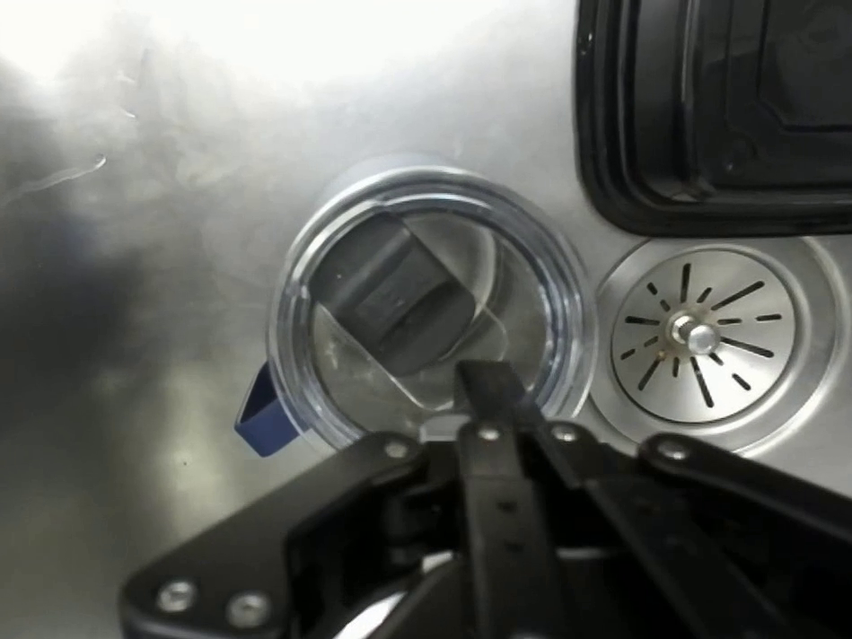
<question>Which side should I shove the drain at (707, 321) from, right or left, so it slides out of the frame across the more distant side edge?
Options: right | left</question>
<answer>right</answer>
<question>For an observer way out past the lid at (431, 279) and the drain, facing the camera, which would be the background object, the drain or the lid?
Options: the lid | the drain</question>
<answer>the lid</answer>
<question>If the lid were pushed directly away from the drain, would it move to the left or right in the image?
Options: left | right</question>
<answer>left</answer>
